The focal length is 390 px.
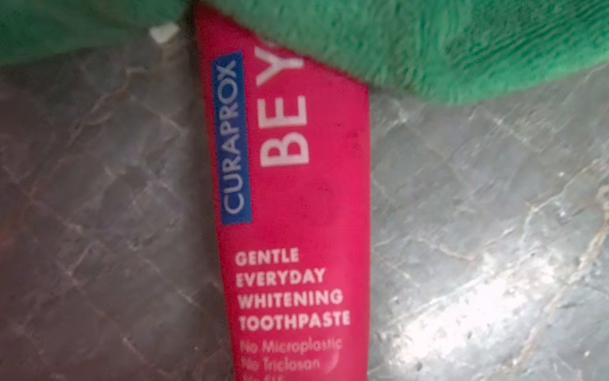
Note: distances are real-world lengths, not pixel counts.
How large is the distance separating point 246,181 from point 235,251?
13 mm

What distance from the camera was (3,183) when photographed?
0.327ft

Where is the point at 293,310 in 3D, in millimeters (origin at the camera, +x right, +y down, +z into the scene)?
(-2, 22, 73)

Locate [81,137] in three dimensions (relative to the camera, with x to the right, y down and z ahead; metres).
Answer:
(-0.055, -0.012, 0.100)

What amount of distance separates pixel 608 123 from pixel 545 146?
1.7 cm

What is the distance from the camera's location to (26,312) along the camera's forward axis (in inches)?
3.89

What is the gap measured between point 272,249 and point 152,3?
57mm

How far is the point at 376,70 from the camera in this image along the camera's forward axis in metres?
0.085

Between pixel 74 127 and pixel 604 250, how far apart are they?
0.455 ft

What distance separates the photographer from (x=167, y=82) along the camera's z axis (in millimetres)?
101

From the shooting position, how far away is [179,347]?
99 millimetres

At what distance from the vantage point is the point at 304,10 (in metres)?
0.080

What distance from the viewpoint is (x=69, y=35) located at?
97mm

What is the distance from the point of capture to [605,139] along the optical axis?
0.335 ft

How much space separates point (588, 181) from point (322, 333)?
0.265ft

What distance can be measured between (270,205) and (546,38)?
73 mm

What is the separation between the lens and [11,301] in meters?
0.099

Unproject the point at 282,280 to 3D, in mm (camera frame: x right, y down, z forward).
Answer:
(-4, 16, 75)
